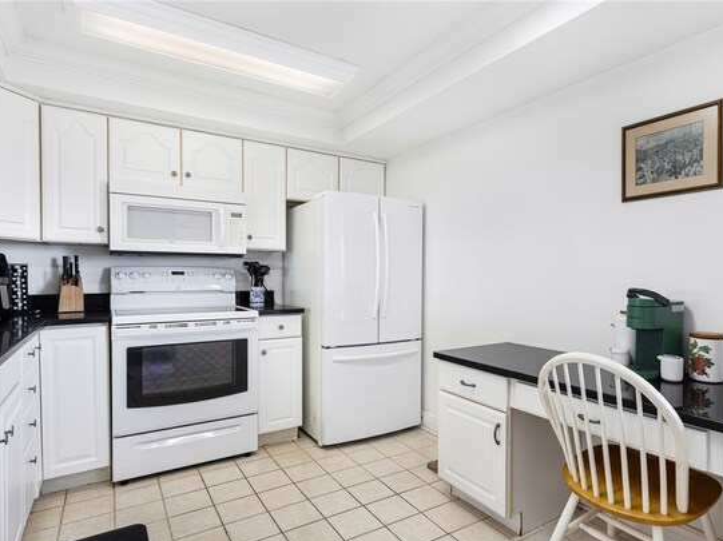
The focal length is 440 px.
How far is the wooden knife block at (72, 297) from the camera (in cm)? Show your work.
Endpoints: (71, 281), (71, 313)
Actual size ≈ 20.3 cm
Apparent size = 313 - 281 = 32 px
Distance = focal length * actual size / apparent size = 440 * 20.3 / 32 = 279.1 cm
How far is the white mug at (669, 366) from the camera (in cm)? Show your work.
Endpoints: (671, 354), (671, 382)
Actual size ≈ 11.1 cm
Apparent size = 382 - 354 = 28 px
Distance = focal length * actual size / apparent size = 440 * 11.1 / 28 = 174.4 cm
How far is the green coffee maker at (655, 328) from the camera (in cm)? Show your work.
Endpoints: (651, 290), (651, 380)
Actual size ≈ 37.5 cm
Apparent size = 380 - 290 = 90 px
Distance = focal length * actual size / apparent size = 440 * 37.5 / 90 = 183.3 cm
